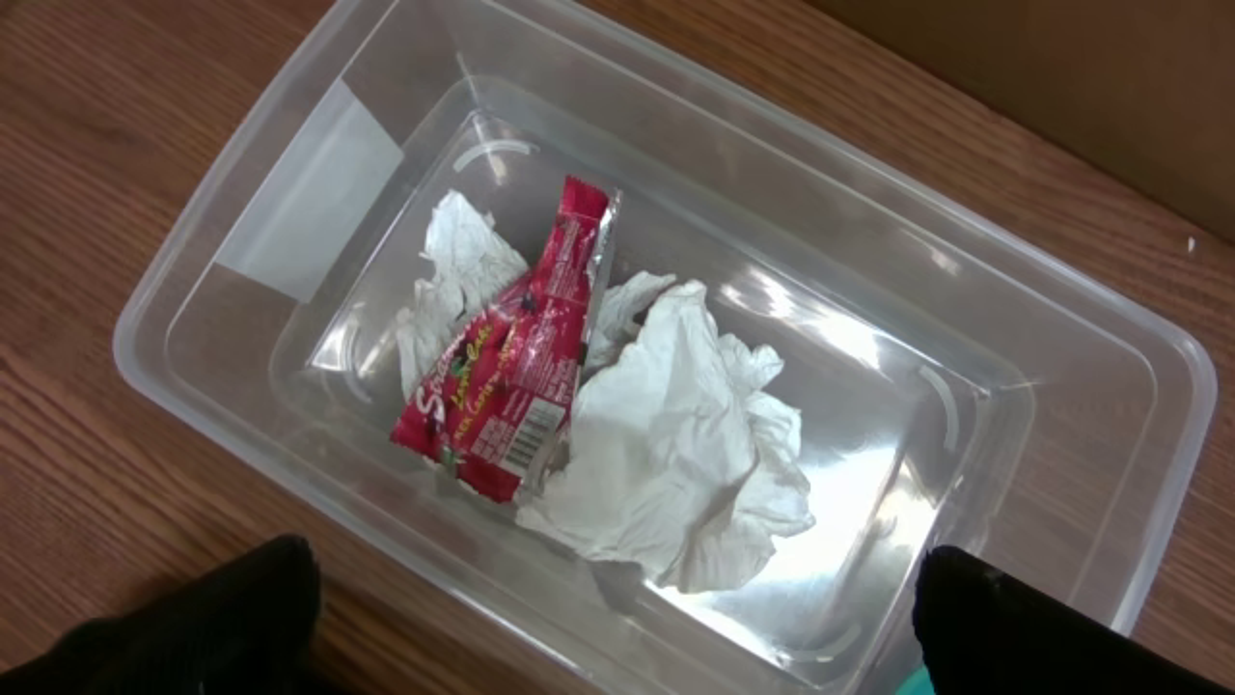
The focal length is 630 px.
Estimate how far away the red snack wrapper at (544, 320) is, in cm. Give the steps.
Actual size ≈ 12.9 cm
Edges: (453, 470), (615, 207)
Size in pixels = sqrt((615 - 453)^2 + (470 - 207)^2) = 309 px
Distance from the camera = focal length * actual size / size in pixels = 630 * 12.9 / 309 = 26.3 cm
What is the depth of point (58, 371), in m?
0.301
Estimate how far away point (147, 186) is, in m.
0.314
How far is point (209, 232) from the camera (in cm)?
21.3
